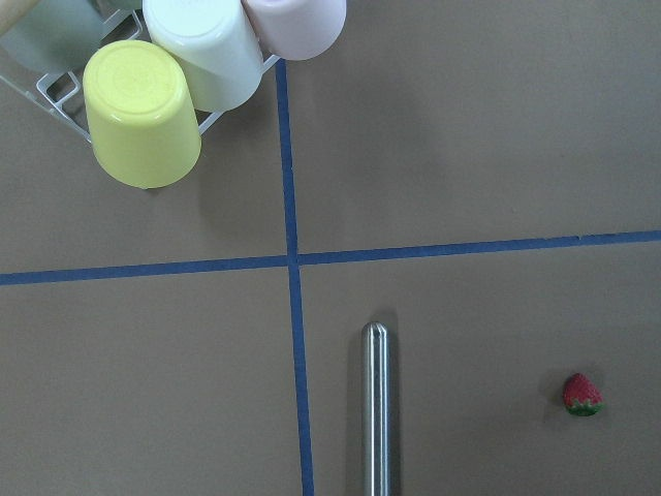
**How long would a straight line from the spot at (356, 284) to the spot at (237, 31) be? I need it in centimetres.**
About 22.9 centimetres.

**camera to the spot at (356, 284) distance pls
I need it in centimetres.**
I'd estimate 43.2 centimetres.

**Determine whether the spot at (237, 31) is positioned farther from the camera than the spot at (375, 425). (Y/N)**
N

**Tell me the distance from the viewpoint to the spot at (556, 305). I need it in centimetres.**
43.9 centimetres from the camera.

